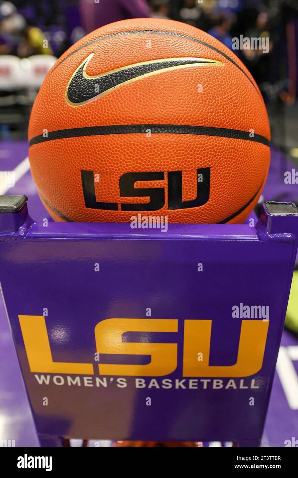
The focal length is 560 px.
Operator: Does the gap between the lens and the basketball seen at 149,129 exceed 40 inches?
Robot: no
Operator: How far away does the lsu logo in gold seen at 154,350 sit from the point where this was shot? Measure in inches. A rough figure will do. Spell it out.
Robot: twenty-one inches
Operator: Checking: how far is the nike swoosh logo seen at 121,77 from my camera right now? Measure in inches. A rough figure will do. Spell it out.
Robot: twenty inches
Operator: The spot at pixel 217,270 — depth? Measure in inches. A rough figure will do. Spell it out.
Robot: twenty inches
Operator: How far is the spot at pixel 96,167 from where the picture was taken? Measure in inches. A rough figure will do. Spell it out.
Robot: twenty inches
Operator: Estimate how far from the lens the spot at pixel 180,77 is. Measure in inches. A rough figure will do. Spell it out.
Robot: twenty inches
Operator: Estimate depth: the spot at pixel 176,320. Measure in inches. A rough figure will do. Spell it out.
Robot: twenty-one inches
